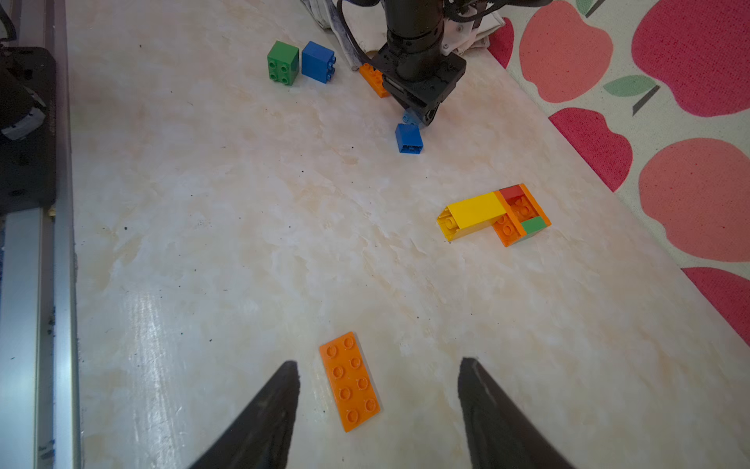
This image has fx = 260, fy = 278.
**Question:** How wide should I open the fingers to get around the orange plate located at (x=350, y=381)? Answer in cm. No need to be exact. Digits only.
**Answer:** 3

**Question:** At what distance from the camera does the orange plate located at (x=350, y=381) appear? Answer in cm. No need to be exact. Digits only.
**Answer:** 22

